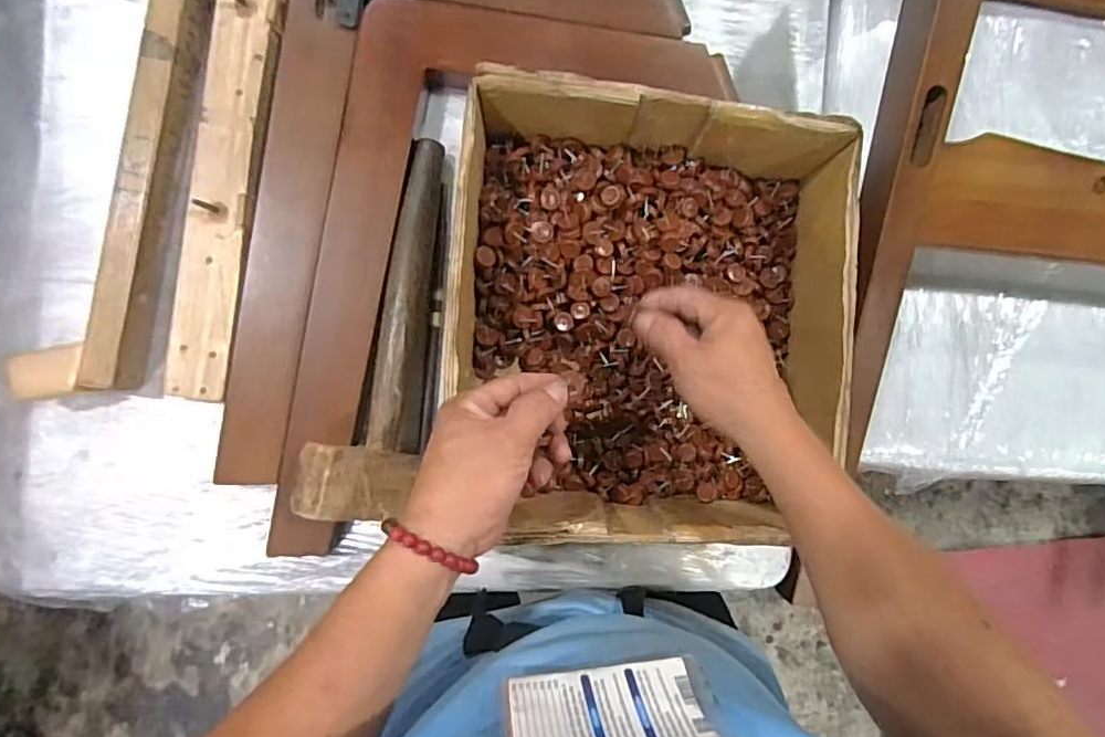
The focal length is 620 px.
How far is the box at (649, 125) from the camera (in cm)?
49.6
